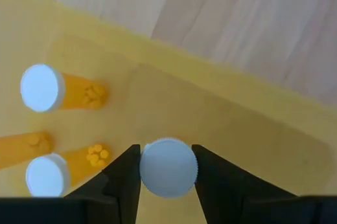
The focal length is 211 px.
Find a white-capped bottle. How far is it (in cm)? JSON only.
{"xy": [167, 168], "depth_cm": 9.2}
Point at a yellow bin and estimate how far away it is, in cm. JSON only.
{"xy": [231, 123], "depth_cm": 14.9}
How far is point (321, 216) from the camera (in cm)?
3.6
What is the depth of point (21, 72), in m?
0.196
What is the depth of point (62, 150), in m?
0.188
